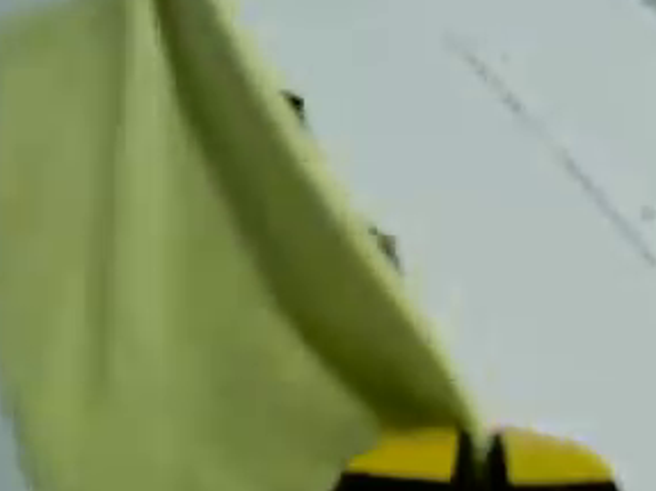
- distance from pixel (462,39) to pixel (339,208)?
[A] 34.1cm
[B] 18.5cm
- A
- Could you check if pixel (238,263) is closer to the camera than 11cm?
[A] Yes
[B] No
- B
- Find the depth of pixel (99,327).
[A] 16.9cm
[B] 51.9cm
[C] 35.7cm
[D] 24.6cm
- A
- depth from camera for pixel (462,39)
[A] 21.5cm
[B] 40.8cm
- B
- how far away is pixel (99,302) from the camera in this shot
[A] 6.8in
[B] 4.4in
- A
